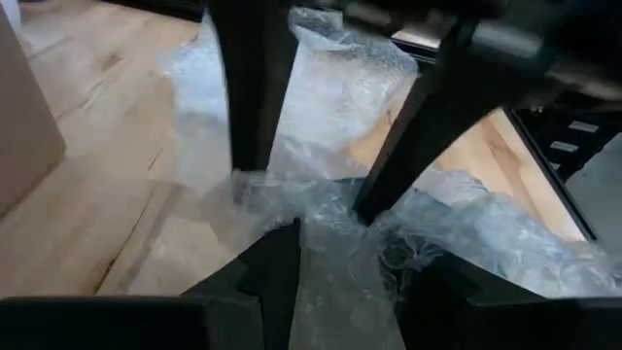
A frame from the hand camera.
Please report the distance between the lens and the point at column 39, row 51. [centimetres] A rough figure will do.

31 cm

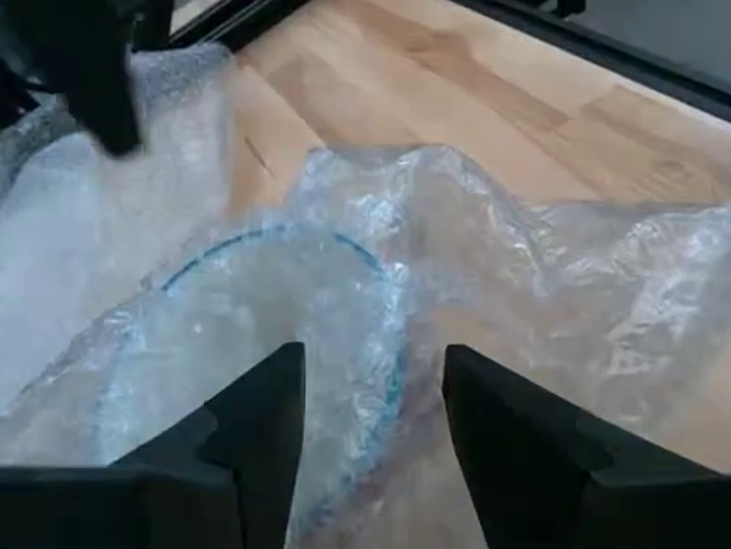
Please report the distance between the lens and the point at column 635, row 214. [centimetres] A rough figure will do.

21 cm

